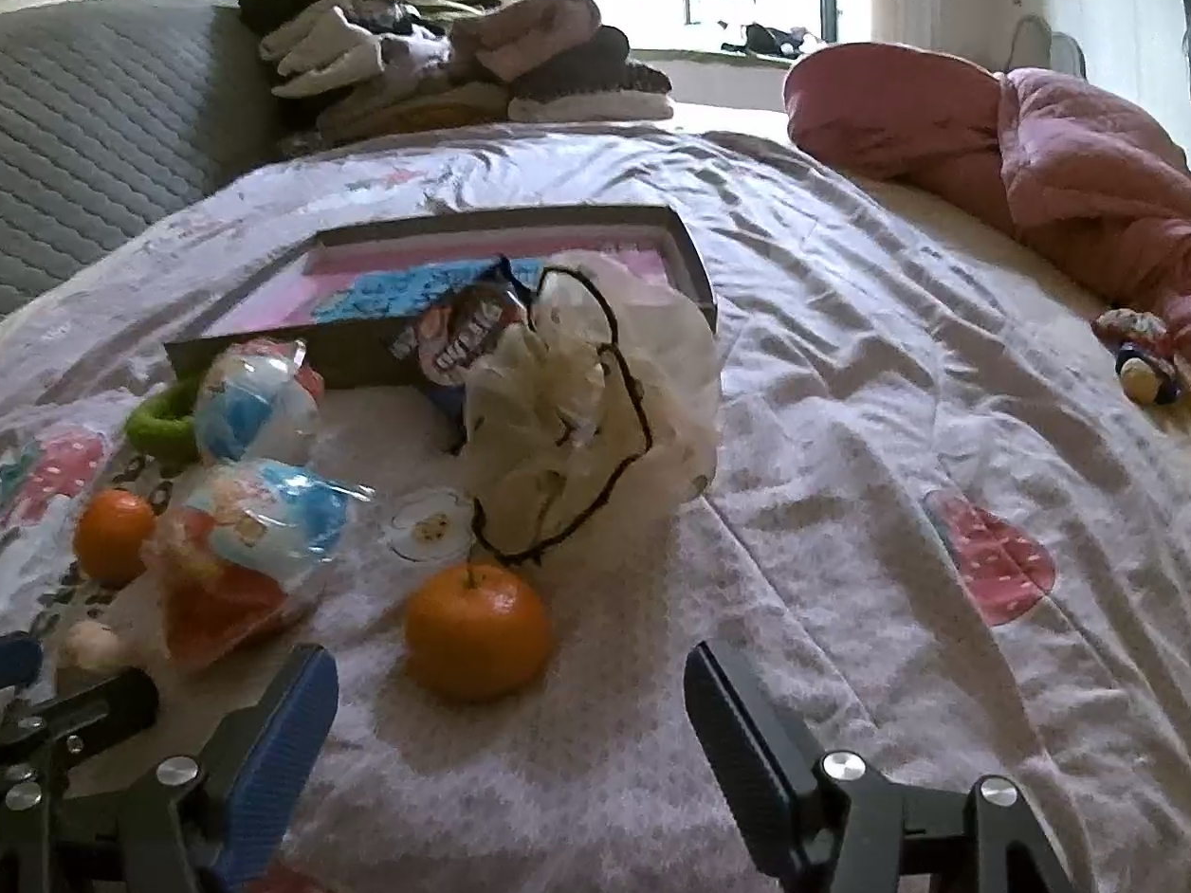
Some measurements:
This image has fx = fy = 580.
- Imagine the robot picked up the dark snack packet and placed it at the orange at <476, 623>. Would it have moved the object closer to the camera or farther from the camera?
- closer
- In the image, is the dark snack packet down or up with respect to the orange at <476, 623>?
- up
- Is the orange at <476, 623> wider than 0.65 in in width? Reply YES or NO.
- YES
